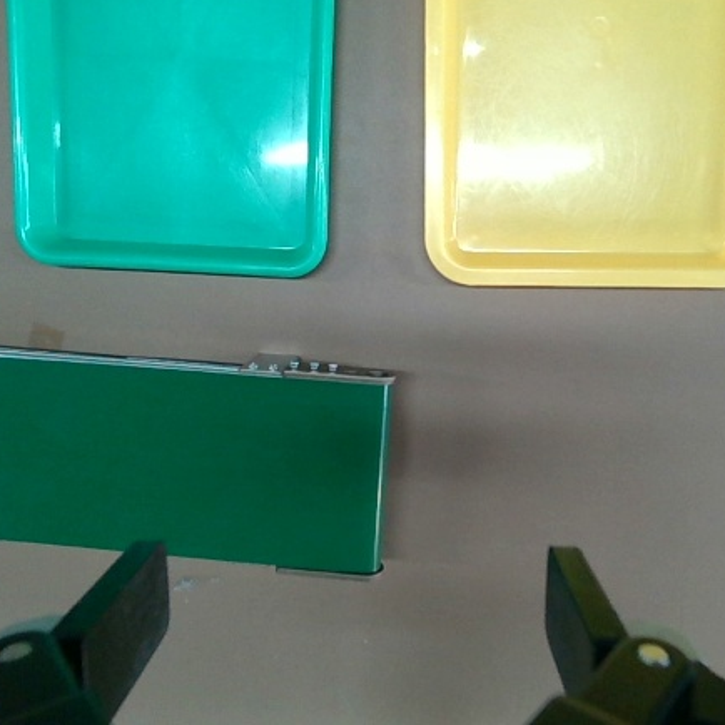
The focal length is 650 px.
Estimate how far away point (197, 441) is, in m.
0.49
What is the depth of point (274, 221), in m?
0.53
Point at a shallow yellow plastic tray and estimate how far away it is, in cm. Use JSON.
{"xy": [608, 60], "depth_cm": 49.5}
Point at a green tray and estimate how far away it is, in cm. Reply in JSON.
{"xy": [171, 44], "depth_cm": 51.0}
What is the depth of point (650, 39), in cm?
49.1
